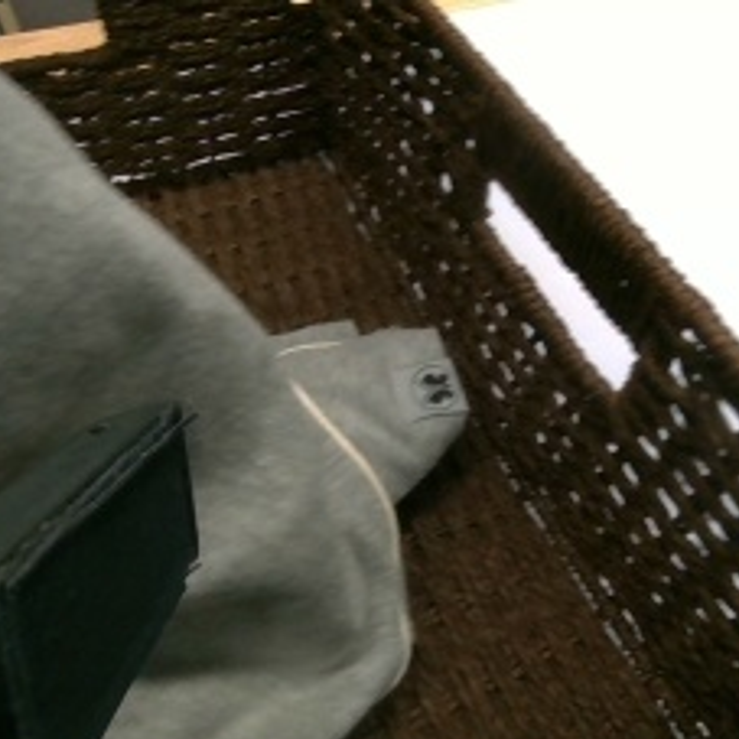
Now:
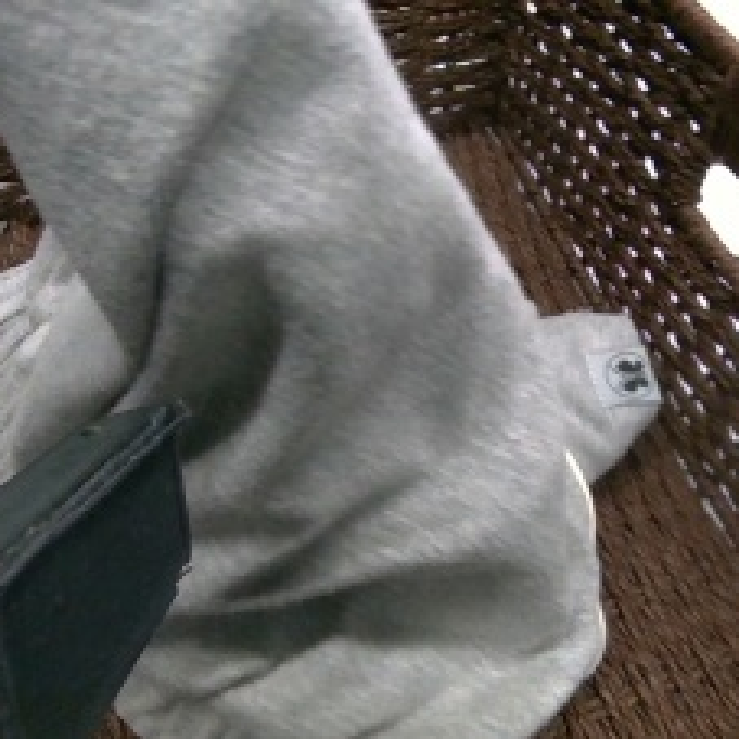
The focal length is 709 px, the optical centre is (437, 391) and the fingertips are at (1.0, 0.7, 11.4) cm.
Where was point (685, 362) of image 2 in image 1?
[494, 371]
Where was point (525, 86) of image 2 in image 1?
[343, 110]
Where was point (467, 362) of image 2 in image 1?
[187, 397]
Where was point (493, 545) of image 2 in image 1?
[243, 572]
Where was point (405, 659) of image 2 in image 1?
[185, 692]
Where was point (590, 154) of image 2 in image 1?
[401, 174]
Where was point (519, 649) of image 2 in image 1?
[317, 669]
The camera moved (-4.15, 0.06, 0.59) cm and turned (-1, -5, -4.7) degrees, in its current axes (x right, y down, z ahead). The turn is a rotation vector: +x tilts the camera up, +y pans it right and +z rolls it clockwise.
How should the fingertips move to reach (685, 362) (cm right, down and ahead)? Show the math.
Match in image 1: (494, 371)
Lens distortion: small
Without the rotation = (494, 371) rotated by (1, 5, 4.7) degrees = (559, 366)
Disparity in x = 559 - 685 = -126 px
Pixels from centre = 559 - 437 = 122 px
Depth = (focal length * move right - pixels from centre * move ahead) / disparity = (709 * (-4.15) - 122 * 0.59) / (-126) = (-2942.35 - 71.98) / (-126) = -3014.33 / (-126) = 23.9 cm
Right of the camera = (x - centre x) * depth / focal length = (685 - 437) * 23.9 / 709 = 8.4 cm
Down from the camera = (y - centre y) * depth / focal length = (362 - 391) * 23.9 / 709 = -1.0 cm
From the fingertips = (right, down, depth) - fingertips = (8.4, -1.0, 23.9) - (1.0, 0.7, 11.4) = (7.4, -1.7, 12.5) cm
If I closed now, would that point be between the fingertips? no
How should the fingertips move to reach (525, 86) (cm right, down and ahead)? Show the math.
Match in image 1: (343, 110)
Lens distortion: small
Without the rotation = (343, 110) rotated by (1, 5, 4.7) degrees = (429, 93)
Disparity in x = 429 - 525 = -96 px
Pixels from centre = 429 - 437 = -8 px
Depth = (focal length * move right - pixels from centre * move ahead) / disparity = (709 * (-4.15) - (-8) * 0.59) / (-96) = (-2942.35 - (-4.72)) / (-96) = -2937.63 / (-96) = 30.6 cm
Right of the camera = (x - centre x) * depth / focal length = (525 - 437) * 30.6 / 709 = 3.8 cm
Down from the camera = (y - centre y) * depth / focal length = (86 - 391) * 30.6 / 709 = -13.2 cm
From the fingertips = (right, down, depth) - fingertips = (3.8, -13.2, 30.6) - (1.0, 0.7, 11.4) = (2.8, -13.9, 19.2) cm
If I closed now, would that point be between the fingertips? no
